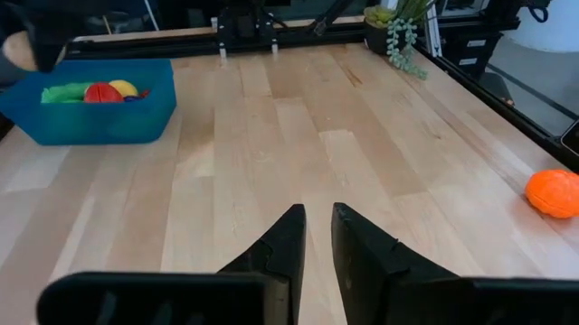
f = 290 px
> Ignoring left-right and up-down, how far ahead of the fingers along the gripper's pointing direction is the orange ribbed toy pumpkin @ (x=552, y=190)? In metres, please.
0.163 m.
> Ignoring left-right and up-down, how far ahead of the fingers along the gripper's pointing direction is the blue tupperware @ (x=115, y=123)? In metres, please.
0.261 m.
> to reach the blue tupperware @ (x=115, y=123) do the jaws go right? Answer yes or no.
No.
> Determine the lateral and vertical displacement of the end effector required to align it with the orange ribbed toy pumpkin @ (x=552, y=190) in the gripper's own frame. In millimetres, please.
Right by 244 mm, down by 64 mm.
